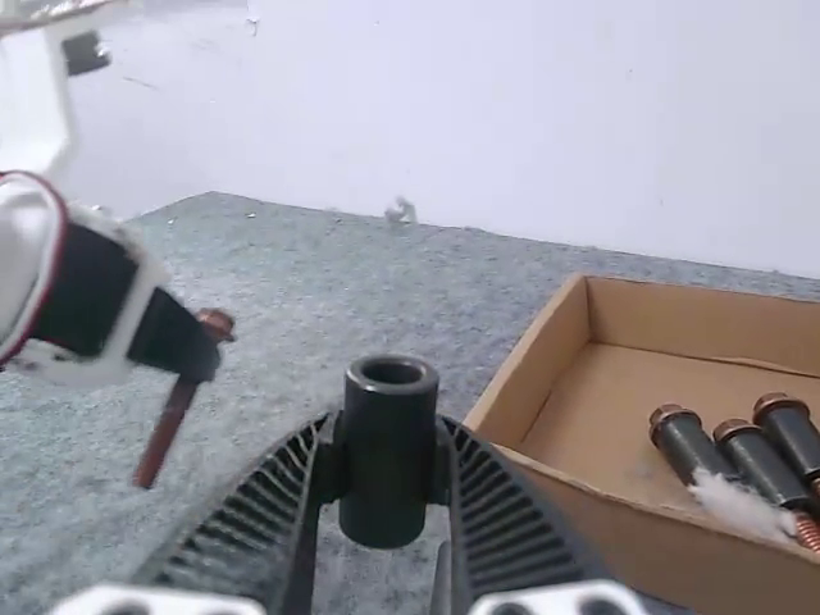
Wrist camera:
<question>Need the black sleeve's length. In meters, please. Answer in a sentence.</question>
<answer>Measured end to end, the black sleeve is approximately 0.039 meters.</answer>
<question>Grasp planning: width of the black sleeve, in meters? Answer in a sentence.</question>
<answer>The physical width of the black sleeve comes out to 0.017 meters.</answer>
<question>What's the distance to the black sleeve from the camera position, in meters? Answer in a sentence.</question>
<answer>The image puts the black sleeve at a depth of 0.108 meters.</answer>
